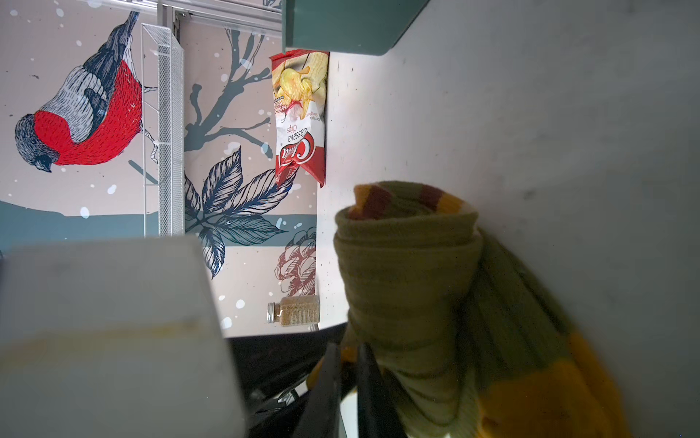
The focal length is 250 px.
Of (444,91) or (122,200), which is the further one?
(122,200)

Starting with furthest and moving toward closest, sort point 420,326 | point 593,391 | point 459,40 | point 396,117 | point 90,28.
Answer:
point 90,28 → point 396,117 → point 459,40 → point 420,326 → point 593,391

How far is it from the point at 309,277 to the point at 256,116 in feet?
1.440

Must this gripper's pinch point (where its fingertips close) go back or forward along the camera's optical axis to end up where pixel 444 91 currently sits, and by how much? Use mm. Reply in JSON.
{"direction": "forward", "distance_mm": 31}

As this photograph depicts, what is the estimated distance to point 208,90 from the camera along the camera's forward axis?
24.42 inches

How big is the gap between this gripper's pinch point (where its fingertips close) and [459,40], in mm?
139

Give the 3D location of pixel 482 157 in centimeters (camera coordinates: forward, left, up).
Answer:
(10.1, -5.5, 2.2)

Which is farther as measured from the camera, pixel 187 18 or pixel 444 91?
pixel 187 18

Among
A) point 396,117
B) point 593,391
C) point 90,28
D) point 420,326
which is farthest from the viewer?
point 90,28

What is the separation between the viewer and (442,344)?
8.9cm

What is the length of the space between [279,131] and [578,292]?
0.584m

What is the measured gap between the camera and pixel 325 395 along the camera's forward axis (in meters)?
0.068

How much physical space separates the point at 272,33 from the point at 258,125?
0.222 m

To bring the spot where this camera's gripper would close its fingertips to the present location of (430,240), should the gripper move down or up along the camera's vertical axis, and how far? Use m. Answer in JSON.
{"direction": "up", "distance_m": 0.043}

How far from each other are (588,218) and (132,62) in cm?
82.4

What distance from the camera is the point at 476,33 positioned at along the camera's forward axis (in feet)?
0.341

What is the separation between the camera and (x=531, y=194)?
0.081 meters

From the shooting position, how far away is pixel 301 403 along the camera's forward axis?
0.304ft

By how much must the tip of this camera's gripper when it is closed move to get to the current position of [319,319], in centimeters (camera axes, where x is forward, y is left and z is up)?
(46.1, 6.5, -17.0)

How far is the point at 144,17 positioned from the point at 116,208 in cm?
41.8

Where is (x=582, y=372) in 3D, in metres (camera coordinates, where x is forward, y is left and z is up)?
(0.065, -0.062, -0.039)

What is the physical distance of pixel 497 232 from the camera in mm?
96

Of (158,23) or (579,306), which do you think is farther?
(158,23)

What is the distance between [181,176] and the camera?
58.5cm

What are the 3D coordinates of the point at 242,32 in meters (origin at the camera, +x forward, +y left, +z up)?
(0.626, 0.270, 0.437)

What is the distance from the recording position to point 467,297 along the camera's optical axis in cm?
9.3

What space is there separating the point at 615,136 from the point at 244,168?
2.273 ft
